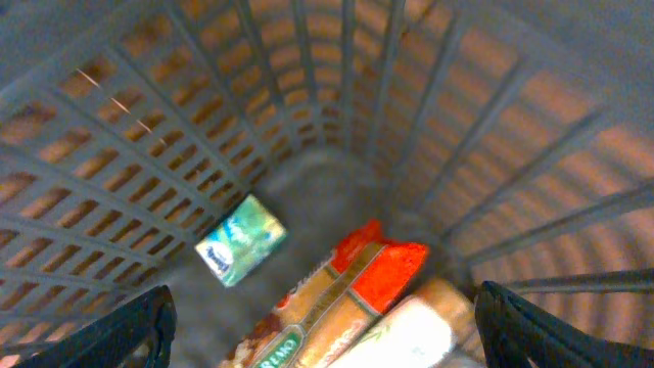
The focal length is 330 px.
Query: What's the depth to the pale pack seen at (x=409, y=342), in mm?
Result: Roughly 255 mm
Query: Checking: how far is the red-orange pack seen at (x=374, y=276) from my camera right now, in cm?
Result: Roughly 26.2 cm
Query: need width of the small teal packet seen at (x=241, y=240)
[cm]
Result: Roughly 8.0 cm
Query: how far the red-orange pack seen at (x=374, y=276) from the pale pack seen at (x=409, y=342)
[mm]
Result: Roughly 57 mm
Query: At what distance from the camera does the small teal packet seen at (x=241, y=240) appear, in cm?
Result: Roughly 32.6 cm
